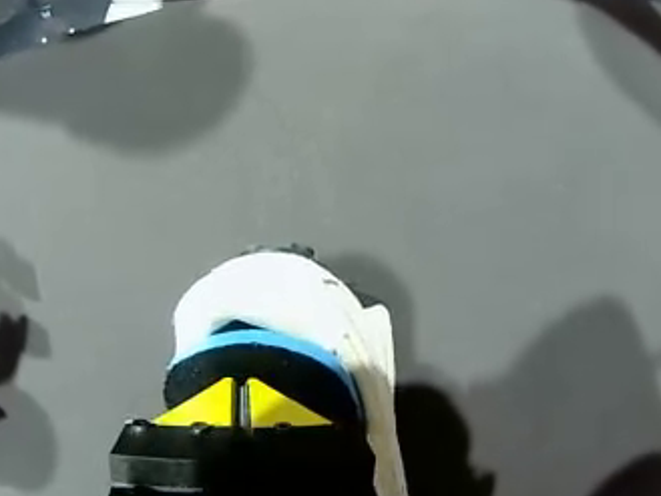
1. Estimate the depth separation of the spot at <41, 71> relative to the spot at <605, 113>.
Approx. 4.8 centimeters
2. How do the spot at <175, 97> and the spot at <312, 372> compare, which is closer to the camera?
The spot at <312, 372>
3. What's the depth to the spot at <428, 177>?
Approx. 24.4 centimeters
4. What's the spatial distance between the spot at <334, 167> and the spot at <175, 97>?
Approx. 12.7 centimeters
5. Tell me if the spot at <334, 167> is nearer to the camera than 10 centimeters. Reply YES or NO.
NO
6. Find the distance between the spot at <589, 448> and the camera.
Approx. 19.5 centimeters
